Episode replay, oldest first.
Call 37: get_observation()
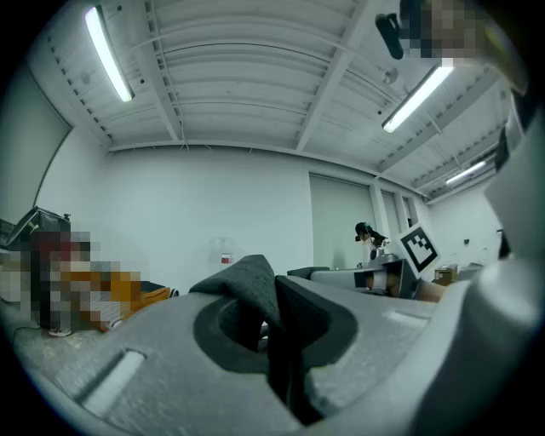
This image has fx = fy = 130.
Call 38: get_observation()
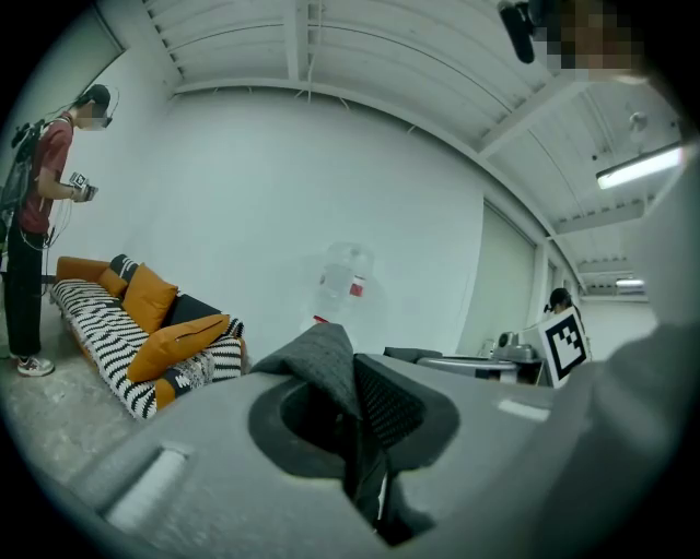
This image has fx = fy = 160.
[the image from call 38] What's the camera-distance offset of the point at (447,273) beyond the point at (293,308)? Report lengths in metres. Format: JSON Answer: {"result_m": 0.19}
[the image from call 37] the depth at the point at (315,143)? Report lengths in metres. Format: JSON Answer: {"result_m": 1.92}
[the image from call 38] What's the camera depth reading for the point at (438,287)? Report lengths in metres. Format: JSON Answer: {"result_m": 1.22}
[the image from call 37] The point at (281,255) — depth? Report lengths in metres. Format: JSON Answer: {"result_m": 1.57}
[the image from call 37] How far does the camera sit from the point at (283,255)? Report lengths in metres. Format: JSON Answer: {"result_m": 1.57}
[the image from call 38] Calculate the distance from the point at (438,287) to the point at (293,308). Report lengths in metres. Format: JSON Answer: {"result_m": 1.10}
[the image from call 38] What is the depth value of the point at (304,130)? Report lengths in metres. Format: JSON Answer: {"result_m": 1.11}
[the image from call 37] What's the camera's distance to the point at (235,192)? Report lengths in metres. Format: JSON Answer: {"result_m": 1.70}
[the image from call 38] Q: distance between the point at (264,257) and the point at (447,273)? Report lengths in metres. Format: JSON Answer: {"result_m": 1.40}
